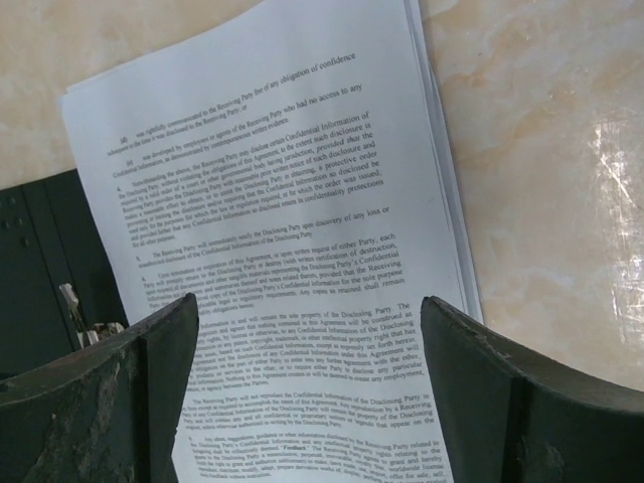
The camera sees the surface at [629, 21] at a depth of 160 millimeters.
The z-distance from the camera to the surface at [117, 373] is 87 millimeters.
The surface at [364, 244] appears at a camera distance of 216 millimeters.
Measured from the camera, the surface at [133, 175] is 255 millimeters away.
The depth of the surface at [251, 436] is 266 millimeters.
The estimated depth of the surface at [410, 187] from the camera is 203 millimeters.
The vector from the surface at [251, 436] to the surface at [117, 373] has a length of 202 millimeters.
